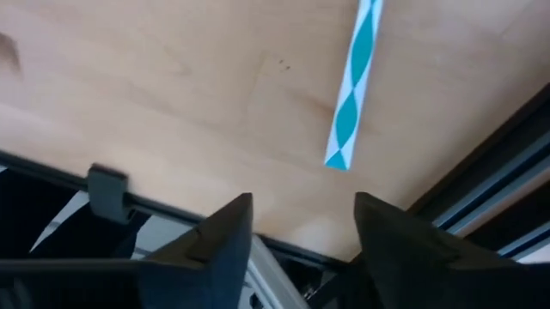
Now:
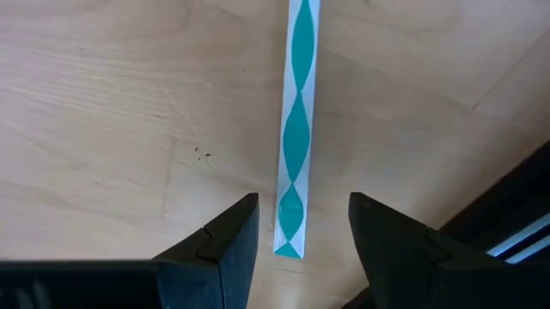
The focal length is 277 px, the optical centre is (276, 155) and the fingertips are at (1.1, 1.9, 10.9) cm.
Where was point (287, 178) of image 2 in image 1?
[350, 84]
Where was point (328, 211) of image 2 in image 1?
[375, 132]
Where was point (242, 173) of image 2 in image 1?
[310, 89]
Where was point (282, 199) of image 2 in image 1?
[341, 107]
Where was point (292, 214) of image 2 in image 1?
[348, 120]
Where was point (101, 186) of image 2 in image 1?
[198, 92]
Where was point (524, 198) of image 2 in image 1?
[528, 123]
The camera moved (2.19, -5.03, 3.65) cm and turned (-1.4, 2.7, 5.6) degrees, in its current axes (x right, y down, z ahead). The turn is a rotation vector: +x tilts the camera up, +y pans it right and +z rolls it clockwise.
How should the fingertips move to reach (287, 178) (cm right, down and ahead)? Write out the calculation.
In image 1: (350, 84)
Lens distortion: small
Corrected for the turn = (350, 84) rotated by (1.4, -2.7, -5.6) degrees = (329, 71)
Disparity in y = 71 - 178 = -107 px
Pixels from centre = 71 - 155 = -84 px
Depth = (focal length * move down - pixels from centre * move ahead) / disparity = (277 * (-5.03) - (-84) * 3.65) / (-107) = (-1393.31 - (-306.6)) / (-107) = -1086.71 / (-107) = 10.2 cm
Right of the camera = (x - centre x) * depth / focal length = (287 - 276) * 10.2 / 277 = 0.4 cm
Down from the camera = (y - centre y) * depth / focal length = (178 - 155) * 10.2 / 277 = 0.8 cm
From the fingertips = (right, down, depth) - fingertips = (0.4, 0.8, 10.2) - (1.1, 1.9, 10.9) = (-0.7, -1.1, -0.7) cm
Would closing now pinch that exact spot? maybe
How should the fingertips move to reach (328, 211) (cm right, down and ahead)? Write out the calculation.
In image 1: (375, 132)
Lens distortion: small
Corrected for the turn = (375, 132) rotated by (1.4, -2.7, -5.6) degrees = (358, 117)
Disparity in y = 117 - 211 = -94 px
Pixels from centre = 117 - 155 = -38 px
Depth = (focal length * move down - pixels from centre * move ahead) / disparity = (277 * (-5.03) - (-38) * 3.65) / (-94) = (-1393.31 - (-138.7)) / (-94) = -1254.61 / (-94) = 13.3 cm
Right of the camera = (x - centre x) * depth / focal length = (328 - 276) * 13.3 / 277 = 2.5 cm
Down from the camera = (y - centre y) * depth / focal length = (211 - 155) * 13.3 / 277 = 2.7 cm
From the fingertips = (right, down, depth) - fingertips = (2.5, 2.7, 13.3) - (1.1, 1.9, 10.9) = (1.4, 0.8, 2.4) cm
Would closing now pinch that exact spot? no
